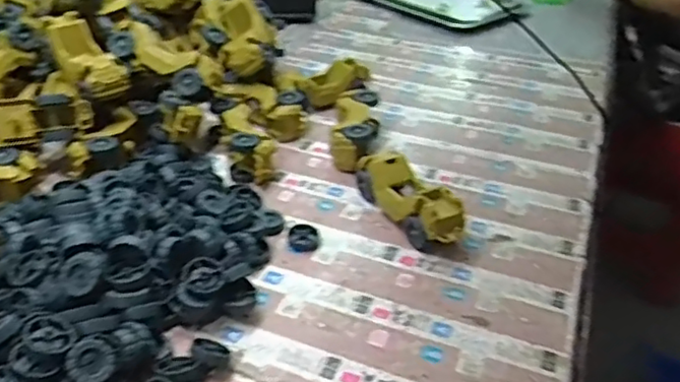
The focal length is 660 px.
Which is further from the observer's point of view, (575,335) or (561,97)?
(561,97)

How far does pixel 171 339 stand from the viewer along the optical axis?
0.641 metres

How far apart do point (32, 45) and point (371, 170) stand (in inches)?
19.54

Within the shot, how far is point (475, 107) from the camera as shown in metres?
1.022

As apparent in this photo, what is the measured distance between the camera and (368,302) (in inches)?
27.56

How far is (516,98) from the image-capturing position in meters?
1.049

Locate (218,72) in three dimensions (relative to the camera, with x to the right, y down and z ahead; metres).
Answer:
(-0.166, -0.161, 0.892)

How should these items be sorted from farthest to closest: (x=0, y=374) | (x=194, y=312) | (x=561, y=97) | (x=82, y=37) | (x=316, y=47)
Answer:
1. (x=316, y=47)
2. (x=561, y=97)
3. (x=82, y=37)
4. (x=194, y=312)
5. (x=0, y=374)

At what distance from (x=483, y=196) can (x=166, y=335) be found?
0.431 metres

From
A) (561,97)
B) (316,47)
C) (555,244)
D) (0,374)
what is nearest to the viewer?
(0,374)

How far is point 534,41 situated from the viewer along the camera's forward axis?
1.025m

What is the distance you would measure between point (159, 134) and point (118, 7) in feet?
0.637

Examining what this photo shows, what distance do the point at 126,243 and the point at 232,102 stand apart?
0.355m

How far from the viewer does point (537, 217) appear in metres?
0.810

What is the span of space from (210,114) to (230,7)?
0.178m

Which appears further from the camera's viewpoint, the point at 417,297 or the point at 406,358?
the point at 417,297

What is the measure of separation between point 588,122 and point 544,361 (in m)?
0.455

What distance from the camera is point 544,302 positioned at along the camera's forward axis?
0.708m

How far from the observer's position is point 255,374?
612 millimetres

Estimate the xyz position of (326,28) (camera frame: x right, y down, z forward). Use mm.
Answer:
(-25, -307, 1256)

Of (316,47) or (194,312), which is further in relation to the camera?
(316,47)

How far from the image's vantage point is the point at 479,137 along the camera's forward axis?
3.152 feet

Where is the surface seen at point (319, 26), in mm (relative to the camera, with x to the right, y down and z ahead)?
(-39, -313, 1264)
